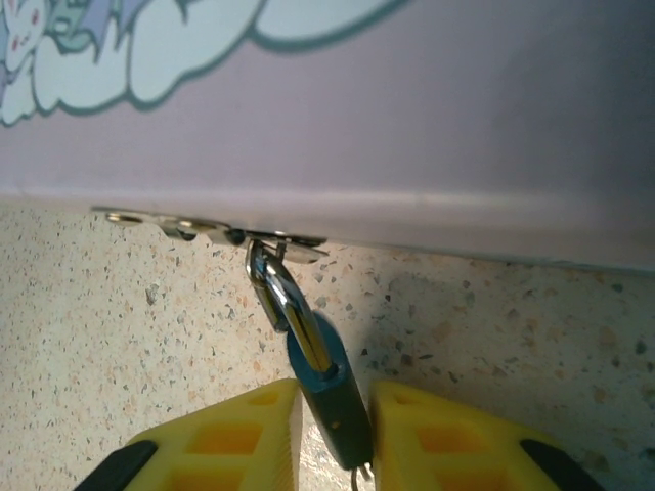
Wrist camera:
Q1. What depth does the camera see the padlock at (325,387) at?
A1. about 72 millimeters

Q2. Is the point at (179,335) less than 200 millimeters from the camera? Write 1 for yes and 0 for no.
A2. 1

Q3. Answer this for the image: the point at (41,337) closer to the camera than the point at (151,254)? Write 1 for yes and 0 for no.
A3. 0

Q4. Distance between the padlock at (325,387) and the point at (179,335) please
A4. about 94 millimeters

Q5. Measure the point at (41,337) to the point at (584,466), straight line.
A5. about 247 millimeters

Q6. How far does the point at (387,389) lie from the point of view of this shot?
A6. about 83 millimeters

